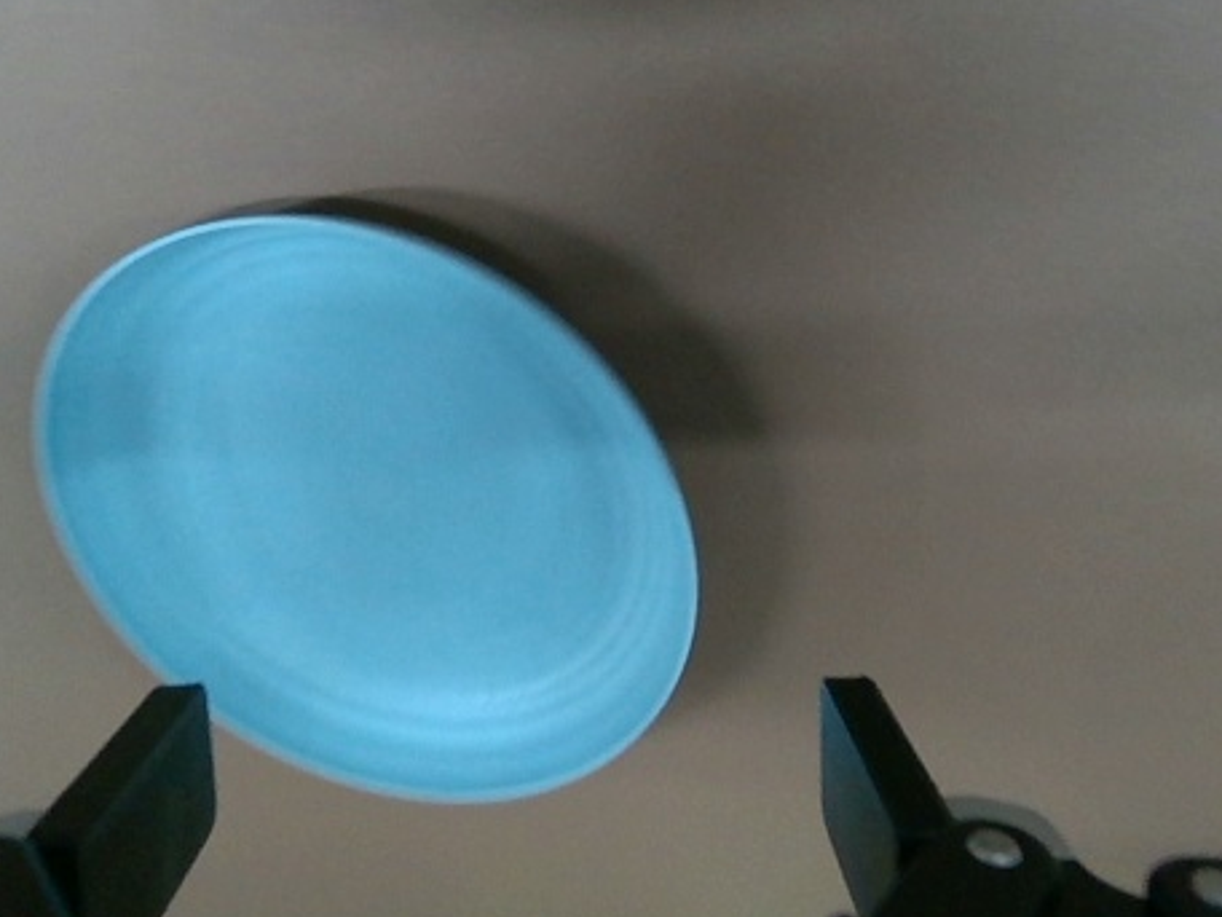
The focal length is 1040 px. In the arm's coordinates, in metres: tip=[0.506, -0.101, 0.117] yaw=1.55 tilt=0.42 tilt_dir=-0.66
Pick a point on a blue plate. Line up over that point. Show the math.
Blue plate: at (363, 500)
Spot straight below the gripper: (665, 341)
Gap right in the image ~ -0.092 m
Gap up in the image ~ -0.065 m
Image right, in the arm's axes = (cos(yaw), sin(yaw)) = (cos(1.55), sin(1.55)) = (0.021, 1.000)
Image up, in the arm's axes = (-sin(yaw), cos(yaw)) = (-1.000, 0.021)
Move = gap right * image right + gap up * image up = -0.092 * (0.021, 1.000) + (-0.065) * (-1.000, 0.021) = (0.063, -0.093) m
New position = tip + move = (0.506, -0.101) + (0.063, -0.093) = (0.569, -0.194) m
Length of the move = sqrt(0.063**2 + (-0.093)**2) = 0.112 m
Lined up already (within 0.02 m)? 0.112 >= 0.02, so no
